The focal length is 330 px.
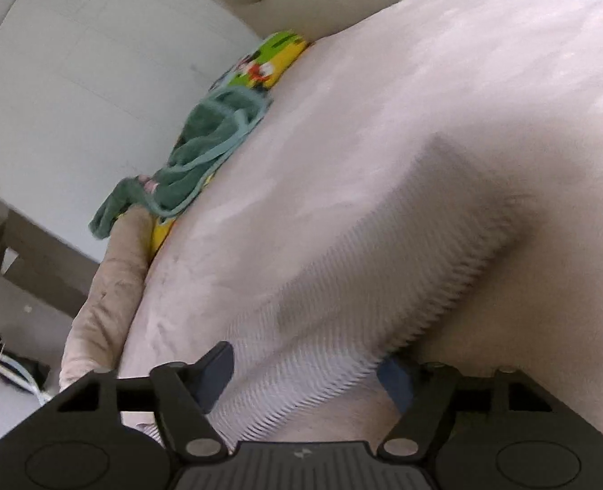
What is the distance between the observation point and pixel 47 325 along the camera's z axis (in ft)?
8.187

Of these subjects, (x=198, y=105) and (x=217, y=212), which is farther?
(x=198, y=105)

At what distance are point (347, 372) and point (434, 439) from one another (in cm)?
7.9

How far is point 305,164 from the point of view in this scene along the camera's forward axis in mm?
374

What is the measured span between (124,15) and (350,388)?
2580 mm

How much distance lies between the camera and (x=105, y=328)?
79.7cm

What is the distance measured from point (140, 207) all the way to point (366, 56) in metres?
1.014

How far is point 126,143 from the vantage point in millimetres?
2076

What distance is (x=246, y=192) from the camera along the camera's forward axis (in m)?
0.518

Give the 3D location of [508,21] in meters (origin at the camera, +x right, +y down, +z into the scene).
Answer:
(0.171, -0.193, 0.195)

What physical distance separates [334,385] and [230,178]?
0.616 metres

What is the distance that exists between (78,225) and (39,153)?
0.672 meters

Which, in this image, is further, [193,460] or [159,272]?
[159,272]

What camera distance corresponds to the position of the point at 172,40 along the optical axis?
1.858 m

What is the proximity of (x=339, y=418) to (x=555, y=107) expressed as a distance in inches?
7.53

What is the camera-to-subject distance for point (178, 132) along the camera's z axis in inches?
84.63

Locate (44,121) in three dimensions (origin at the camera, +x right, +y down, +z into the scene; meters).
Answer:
(-1.862, -0.954, 1.802)

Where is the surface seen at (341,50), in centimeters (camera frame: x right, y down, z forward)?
(7.9, -39.3, 59.1)

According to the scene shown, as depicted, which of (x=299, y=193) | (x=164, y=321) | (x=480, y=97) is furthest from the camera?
(x=164, y=321)

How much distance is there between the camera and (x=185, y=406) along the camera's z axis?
69 millimetres

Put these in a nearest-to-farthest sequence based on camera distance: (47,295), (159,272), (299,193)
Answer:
(299,193), (159,272), (47,295)

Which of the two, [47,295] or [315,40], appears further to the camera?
[47,295]

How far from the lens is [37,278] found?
3012 millimetres
